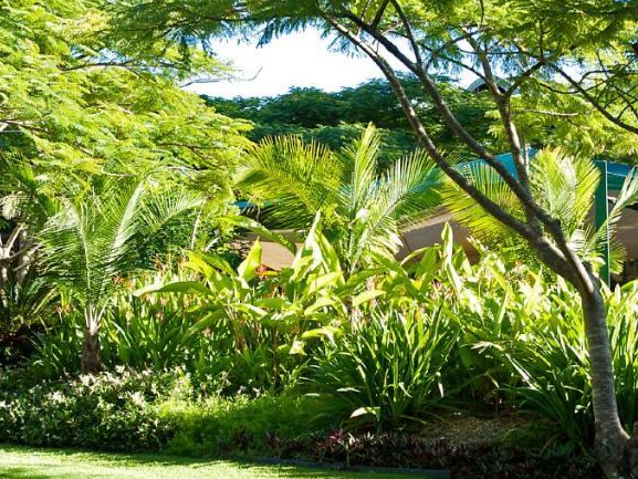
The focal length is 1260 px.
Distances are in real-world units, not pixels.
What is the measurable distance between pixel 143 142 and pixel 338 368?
212 inches

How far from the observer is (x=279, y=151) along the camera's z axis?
17802 mm

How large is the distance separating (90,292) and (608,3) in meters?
8.85

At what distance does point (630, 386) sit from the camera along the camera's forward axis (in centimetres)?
1176

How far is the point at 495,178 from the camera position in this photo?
17390 millimetres

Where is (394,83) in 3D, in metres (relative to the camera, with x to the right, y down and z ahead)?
(0.56, -1.18, 9.52)

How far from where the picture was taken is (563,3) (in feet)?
30.8

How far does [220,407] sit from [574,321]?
409 centimetres

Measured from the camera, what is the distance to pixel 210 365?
51.2 feet

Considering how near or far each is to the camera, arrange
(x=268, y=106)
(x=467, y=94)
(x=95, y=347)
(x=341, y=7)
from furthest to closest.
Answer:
1. (x=268, y=106)
2. (x=467, y=94)
3. (x=95, y=347)
4. (x=341, y=7)

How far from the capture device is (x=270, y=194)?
17923 mm

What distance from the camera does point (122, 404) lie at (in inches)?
586

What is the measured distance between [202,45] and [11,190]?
9579 mm

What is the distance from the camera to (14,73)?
1434cm

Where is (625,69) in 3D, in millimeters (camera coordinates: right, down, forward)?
(2611, -1460, 10926)

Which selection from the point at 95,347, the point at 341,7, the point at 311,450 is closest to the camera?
the point at 341,7

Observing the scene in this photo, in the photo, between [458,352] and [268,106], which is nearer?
[458,352]

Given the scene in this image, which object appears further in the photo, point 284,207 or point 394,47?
point 284,207

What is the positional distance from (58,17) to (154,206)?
9.92 ft

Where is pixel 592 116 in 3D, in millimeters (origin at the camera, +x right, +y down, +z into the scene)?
(2516, -1138, 11800)

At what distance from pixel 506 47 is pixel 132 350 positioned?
310 inches

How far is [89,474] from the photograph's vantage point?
12170 mm

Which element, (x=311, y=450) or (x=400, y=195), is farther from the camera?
(x=400, y=195)
